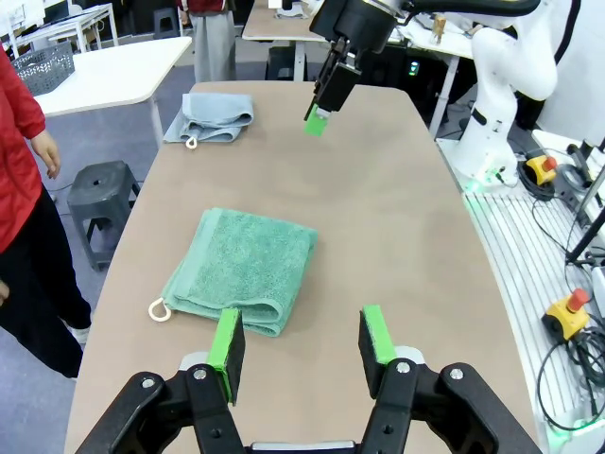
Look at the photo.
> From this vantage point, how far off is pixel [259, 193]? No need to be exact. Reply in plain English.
The camera is separated from pixel [259, 193] by 58 cm.
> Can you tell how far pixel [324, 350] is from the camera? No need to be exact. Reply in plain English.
Judging by eye, pixel [324, 350] is 41 cm from the camera.
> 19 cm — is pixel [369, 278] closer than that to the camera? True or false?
False.
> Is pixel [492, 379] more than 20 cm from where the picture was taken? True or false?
True.
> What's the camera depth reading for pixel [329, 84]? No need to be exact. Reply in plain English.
The distance from the camera to pixel [329, 84] is 35 cm.
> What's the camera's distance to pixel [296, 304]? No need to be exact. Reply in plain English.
Pixel [296, 304] is at a depth of 45 cm.
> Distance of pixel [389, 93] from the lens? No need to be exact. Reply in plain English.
Pixel [389, 93] has a depth from the camera of 88 cm.
